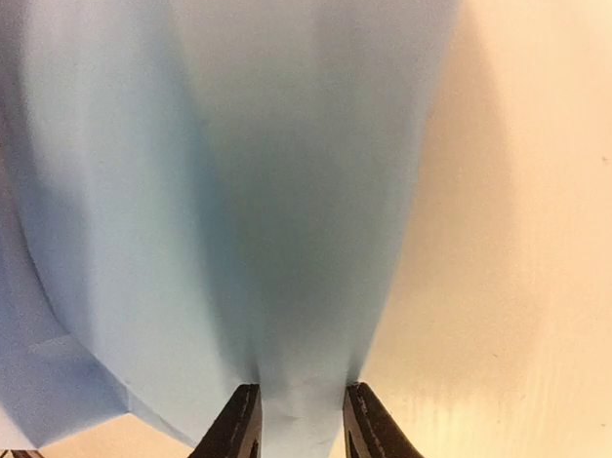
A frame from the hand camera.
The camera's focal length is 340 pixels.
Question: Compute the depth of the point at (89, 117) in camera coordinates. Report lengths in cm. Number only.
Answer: 12.9

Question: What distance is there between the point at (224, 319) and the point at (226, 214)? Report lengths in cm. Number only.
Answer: 4.1

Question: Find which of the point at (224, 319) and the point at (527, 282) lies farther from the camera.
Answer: point at (224, 319)

